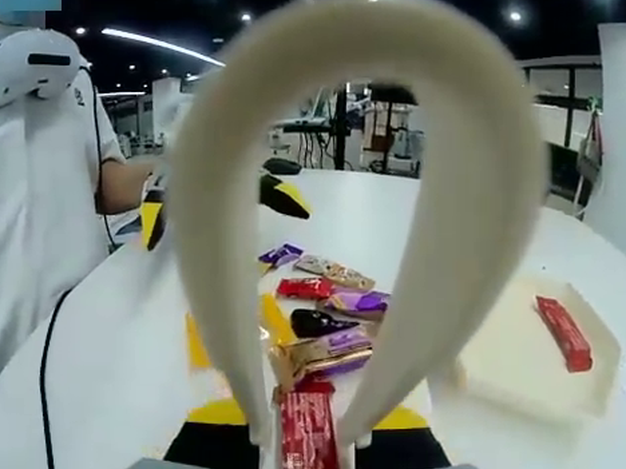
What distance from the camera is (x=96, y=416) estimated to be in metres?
0.102

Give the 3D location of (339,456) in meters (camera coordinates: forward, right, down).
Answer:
(0.098, 0.013, 0.099)

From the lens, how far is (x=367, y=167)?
419.9cm

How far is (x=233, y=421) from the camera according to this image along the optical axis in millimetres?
72

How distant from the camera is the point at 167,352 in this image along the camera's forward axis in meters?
0.161

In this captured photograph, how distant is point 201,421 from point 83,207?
35.2 cm

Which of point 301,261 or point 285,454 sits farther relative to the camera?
point 301,261

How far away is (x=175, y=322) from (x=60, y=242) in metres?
0.200

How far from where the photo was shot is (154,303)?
0.674 ft

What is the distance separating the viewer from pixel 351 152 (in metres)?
4.328

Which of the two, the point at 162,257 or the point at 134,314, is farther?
the point at 162,257

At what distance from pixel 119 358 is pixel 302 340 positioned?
132 millimetres

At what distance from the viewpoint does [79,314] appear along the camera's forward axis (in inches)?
7.07

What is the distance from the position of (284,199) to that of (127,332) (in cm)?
20.8

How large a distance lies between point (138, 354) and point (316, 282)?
5.91 inches

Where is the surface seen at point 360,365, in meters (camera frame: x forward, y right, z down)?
(0.157, 0.030, 0.079)

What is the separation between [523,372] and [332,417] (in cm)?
15.1

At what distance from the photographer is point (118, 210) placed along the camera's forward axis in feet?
1.289

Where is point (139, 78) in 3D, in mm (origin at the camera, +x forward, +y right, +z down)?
(4453, -3531, -3451)

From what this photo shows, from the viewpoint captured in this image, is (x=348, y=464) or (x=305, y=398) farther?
(x=305, y=398)

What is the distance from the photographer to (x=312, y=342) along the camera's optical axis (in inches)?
6.41

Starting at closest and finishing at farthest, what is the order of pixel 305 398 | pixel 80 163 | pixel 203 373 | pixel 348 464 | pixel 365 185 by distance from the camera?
1. pixel 348 464
2. pixel 305 398
3. pixel 203 373
4. pixel 80 163
5. pixel 365 185

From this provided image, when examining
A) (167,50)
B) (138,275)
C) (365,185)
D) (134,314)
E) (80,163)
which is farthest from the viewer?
(167,50)
